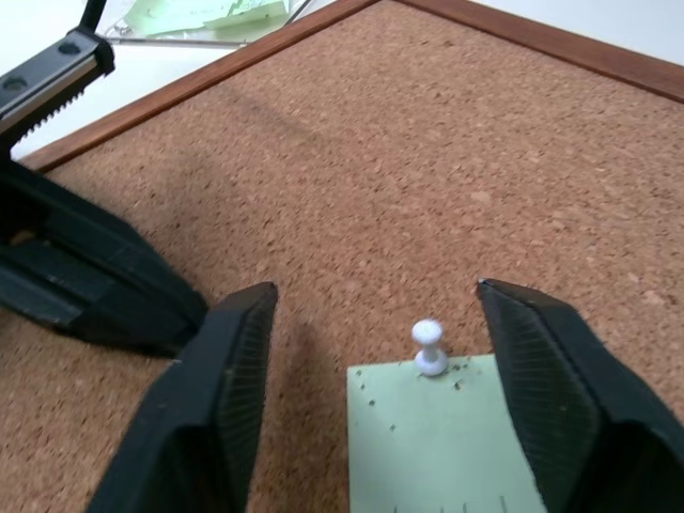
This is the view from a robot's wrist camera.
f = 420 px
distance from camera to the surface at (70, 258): 10 cm
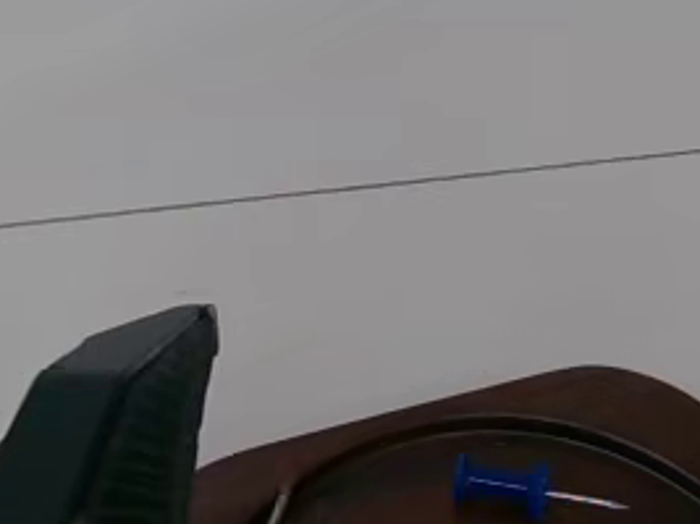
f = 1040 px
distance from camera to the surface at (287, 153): 24 cm
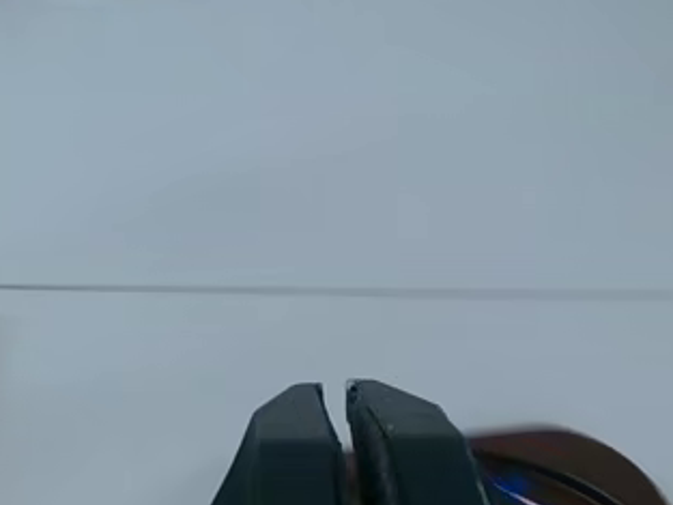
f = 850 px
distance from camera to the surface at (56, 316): 22 cm
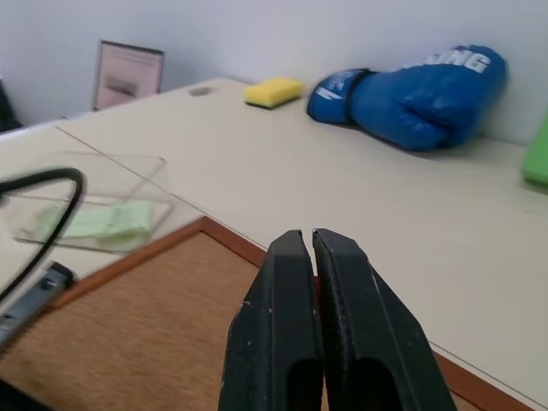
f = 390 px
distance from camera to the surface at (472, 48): 51 cm
